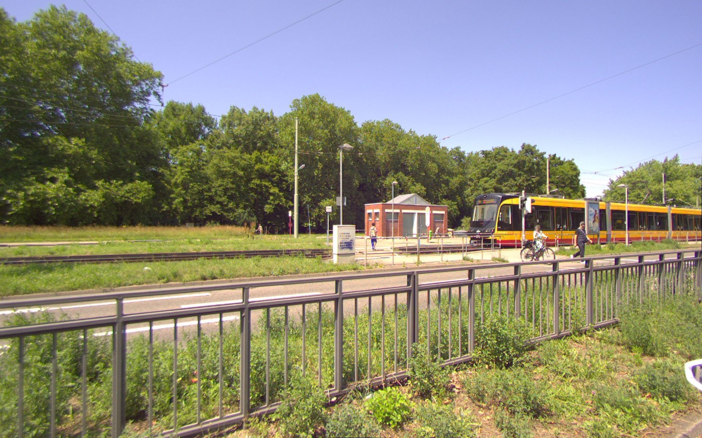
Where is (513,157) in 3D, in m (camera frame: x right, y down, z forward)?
(27.28, -10.46, 61.29)

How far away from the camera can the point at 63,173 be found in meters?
33.2

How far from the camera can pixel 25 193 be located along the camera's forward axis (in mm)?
29988

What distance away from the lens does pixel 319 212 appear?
57.4 meters

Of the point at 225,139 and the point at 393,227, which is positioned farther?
the point at 225,139

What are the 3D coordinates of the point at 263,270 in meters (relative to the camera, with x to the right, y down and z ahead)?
(-2.69, 1.41, 10.77)

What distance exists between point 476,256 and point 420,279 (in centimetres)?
707

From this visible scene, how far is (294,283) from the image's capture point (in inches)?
378

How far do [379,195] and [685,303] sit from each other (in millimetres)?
72714

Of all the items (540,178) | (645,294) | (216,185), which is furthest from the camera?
(540,178)

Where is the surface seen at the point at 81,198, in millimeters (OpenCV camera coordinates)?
(-25367, -2082, 33508)

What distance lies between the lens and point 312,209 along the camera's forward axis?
181 ft

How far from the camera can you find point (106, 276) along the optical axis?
9.00 m

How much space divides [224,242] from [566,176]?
221ft

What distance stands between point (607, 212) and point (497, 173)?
114 feet

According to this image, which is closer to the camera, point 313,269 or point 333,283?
point 333,283

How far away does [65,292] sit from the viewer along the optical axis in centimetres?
829

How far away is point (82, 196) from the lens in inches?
1319

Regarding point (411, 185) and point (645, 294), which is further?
point (411, 185)

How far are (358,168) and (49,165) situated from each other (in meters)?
45.3

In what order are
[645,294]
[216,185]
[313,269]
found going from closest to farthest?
[645,294] < [313,269] < [216,185]

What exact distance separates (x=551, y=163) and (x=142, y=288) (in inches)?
3416

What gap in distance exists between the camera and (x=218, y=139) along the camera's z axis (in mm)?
58889
